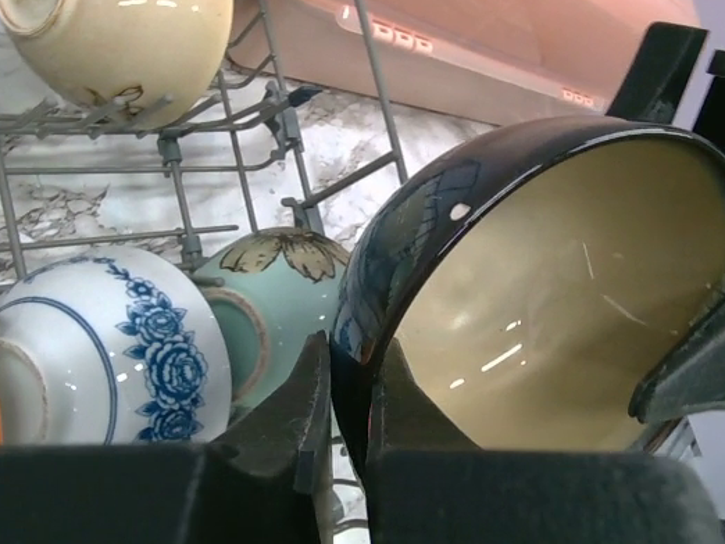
Pick the farther one: the spot at (596, 304) or the spot at (97, 164). the spot at (97, 164)
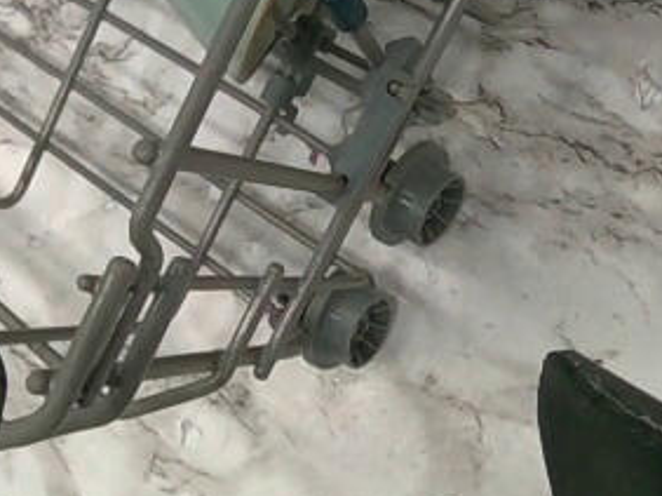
Pick the farther one: the spot at (287, 473) or the spot at (48, 494). the spot at (48, 494)
